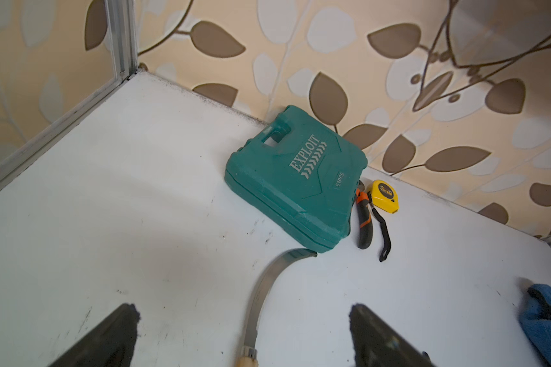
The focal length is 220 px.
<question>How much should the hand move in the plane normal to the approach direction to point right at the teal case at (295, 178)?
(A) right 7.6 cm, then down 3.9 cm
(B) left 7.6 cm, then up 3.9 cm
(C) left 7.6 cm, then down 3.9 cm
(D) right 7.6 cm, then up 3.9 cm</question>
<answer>(A) right 7.6 cm, then down 3.9 cm</answer>
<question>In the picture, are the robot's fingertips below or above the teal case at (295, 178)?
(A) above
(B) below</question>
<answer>(B) below</answer>
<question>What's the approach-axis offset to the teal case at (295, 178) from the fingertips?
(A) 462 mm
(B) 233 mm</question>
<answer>(B) 233 mm</answer>
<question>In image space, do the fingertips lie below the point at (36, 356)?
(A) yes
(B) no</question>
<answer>(B) no</answer>
